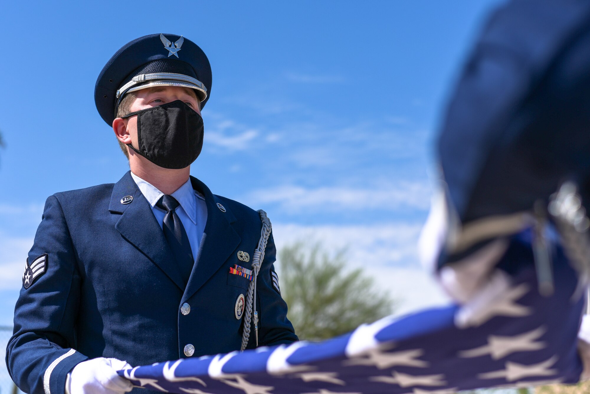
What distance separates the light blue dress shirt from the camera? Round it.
6 feet
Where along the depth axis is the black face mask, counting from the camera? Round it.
6 feet
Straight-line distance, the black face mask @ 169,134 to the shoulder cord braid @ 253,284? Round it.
1 foot
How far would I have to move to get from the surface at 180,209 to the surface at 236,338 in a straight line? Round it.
1 foot
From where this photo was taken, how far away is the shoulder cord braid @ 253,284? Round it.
6 feet
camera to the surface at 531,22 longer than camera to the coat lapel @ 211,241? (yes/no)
no
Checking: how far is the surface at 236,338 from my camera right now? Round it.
6 feet
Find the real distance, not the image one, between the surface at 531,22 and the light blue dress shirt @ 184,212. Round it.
3 feet
